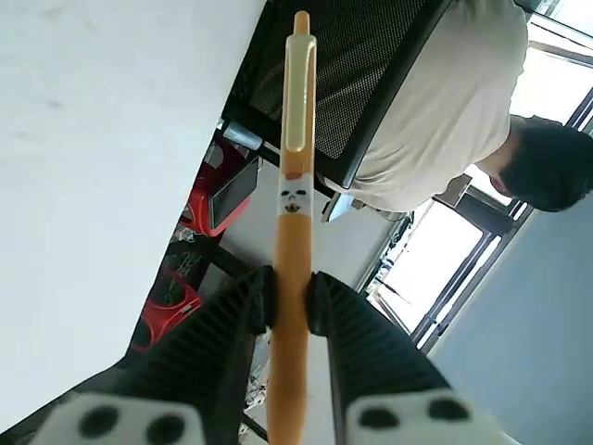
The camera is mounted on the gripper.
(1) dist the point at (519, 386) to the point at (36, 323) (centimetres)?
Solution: Looks like 248.7 centimetres.
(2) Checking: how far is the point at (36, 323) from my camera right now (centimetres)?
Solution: The point at (36, 323) sits about 48.7 centimetres away.
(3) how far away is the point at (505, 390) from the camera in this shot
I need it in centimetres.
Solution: Somewhere near 234.8 centimetres.
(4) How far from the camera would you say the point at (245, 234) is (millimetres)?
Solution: It's 2482 millimetres away.
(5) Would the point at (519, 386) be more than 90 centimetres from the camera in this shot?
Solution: Yep.
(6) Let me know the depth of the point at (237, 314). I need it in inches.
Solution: About 4.4 inches from the camera.
